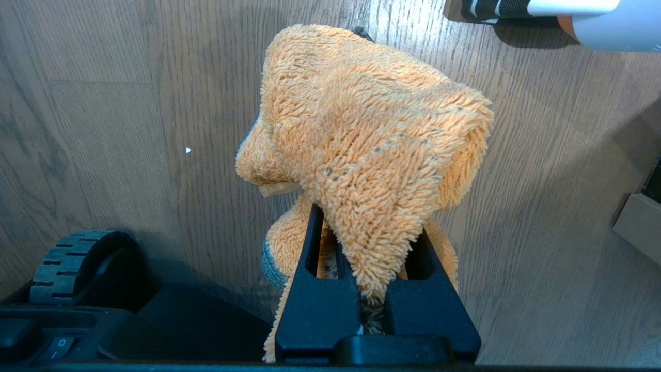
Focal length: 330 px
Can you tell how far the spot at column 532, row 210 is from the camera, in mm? 447 millimeters.
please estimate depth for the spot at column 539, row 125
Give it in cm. 40.0 centimeters.
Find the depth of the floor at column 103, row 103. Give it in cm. 40.8 centimeters.
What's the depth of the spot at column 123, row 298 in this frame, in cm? 46.3 centimeters.
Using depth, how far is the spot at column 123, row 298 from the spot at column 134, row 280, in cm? 2.9 centimeters.
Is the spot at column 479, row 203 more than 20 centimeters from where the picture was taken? Yes.
